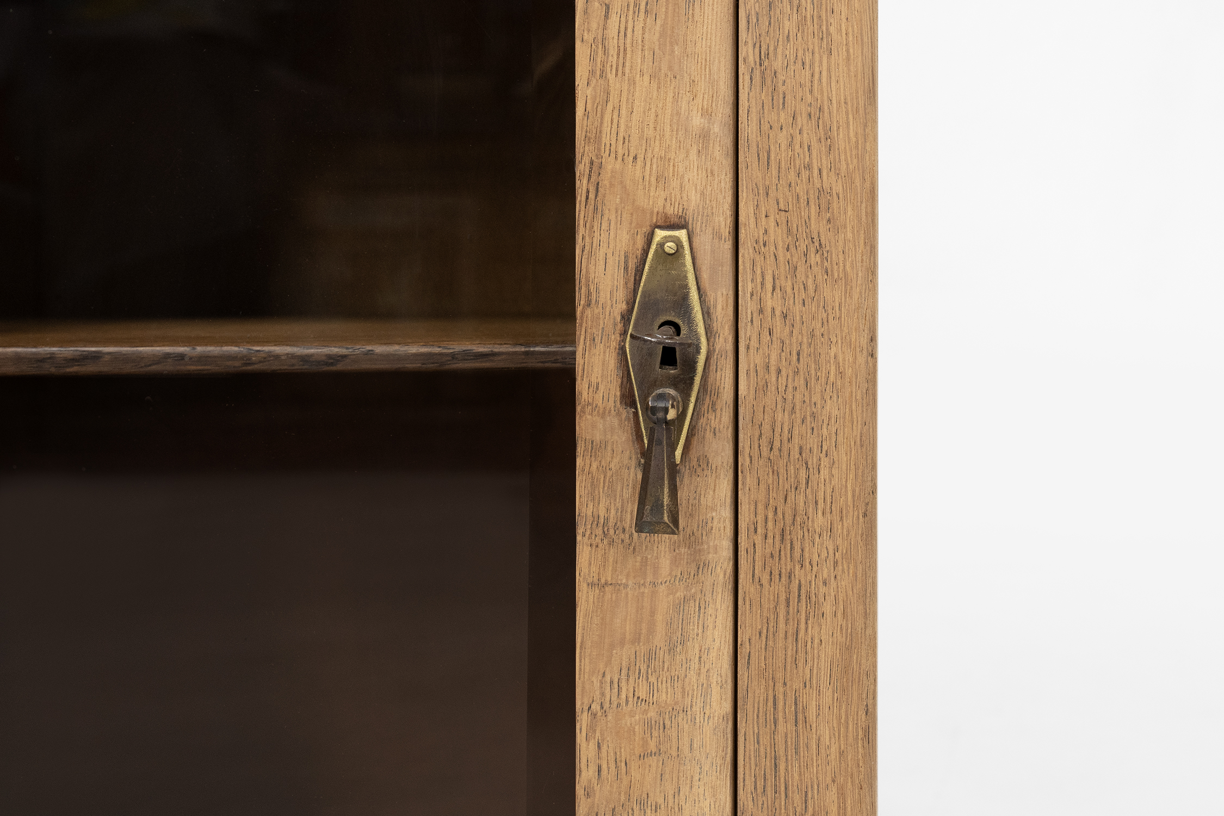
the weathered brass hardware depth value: 39.0 centimeters
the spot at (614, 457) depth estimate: 39.1 centimeters
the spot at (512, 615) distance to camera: 45.3 centimeters
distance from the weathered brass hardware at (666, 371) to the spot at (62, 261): 27.6 centimeters
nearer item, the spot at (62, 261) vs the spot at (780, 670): the spot at (780, 670)
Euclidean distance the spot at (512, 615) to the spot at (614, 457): 10.0 centimeters
